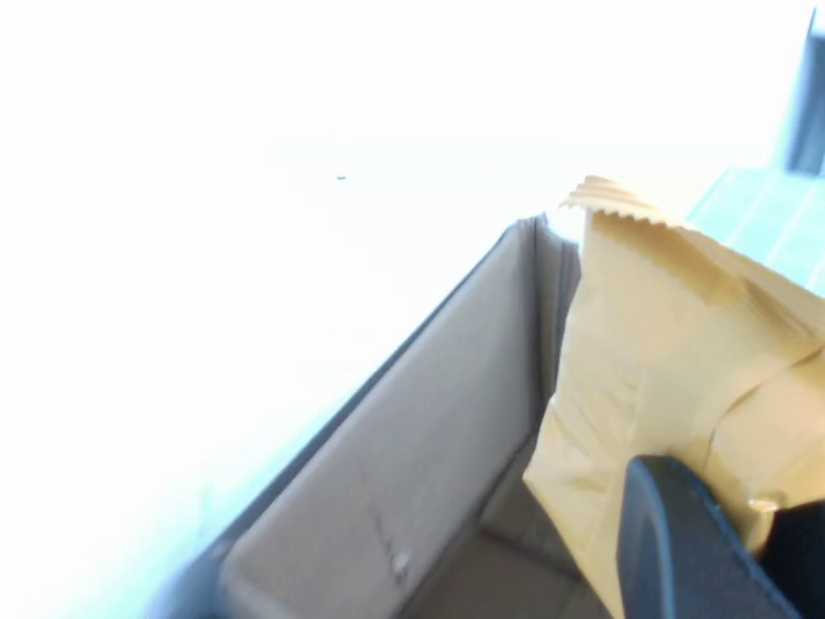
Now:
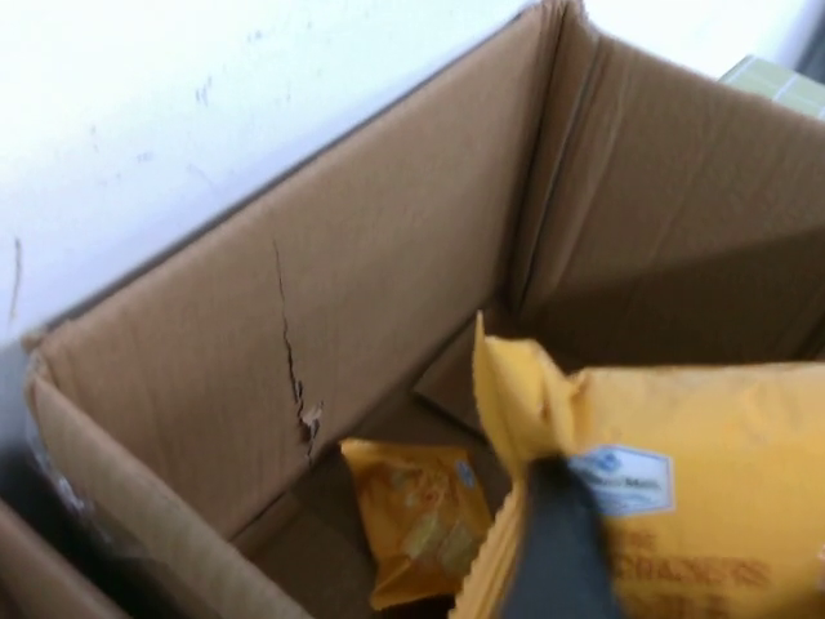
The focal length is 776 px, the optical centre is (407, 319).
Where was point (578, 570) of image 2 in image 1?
on the gripper
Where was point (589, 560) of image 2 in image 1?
on the gripper
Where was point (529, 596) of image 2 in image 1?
on the gripper
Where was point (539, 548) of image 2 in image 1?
on the gripper
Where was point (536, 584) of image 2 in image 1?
on the gripper
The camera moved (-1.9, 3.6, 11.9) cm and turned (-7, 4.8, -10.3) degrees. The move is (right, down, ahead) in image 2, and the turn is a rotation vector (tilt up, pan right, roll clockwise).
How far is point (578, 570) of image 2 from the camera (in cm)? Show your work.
Match in image 1: it moves with the camera, so can't triangulate
Depth: about 8.0 cm
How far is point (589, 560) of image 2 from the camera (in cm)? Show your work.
Match in image 1: it moves with the camera, so can't triangulate
Depth: about 8.2 cm
